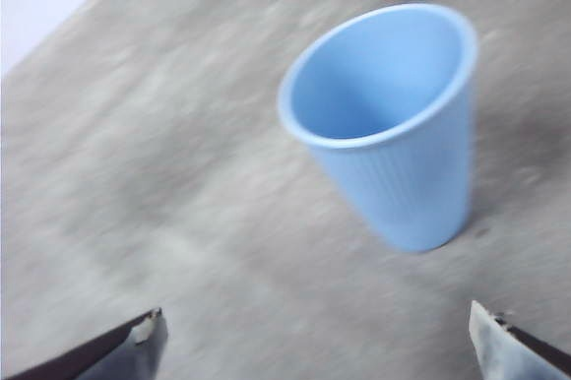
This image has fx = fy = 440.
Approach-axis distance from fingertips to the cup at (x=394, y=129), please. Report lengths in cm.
5.2 centimetres.
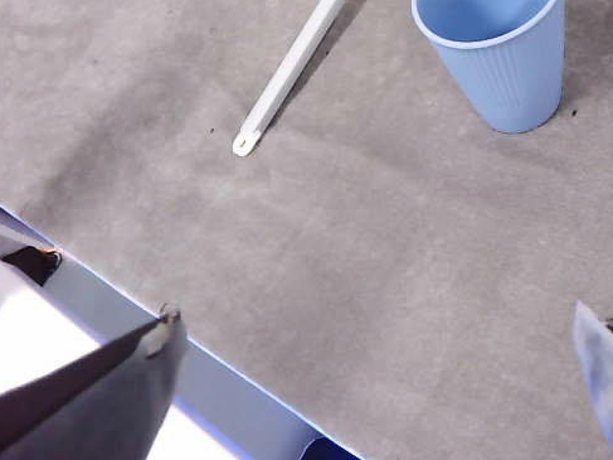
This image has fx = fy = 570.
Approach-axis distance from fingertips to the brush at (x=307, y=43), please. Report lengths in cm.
38.0 centimetres.
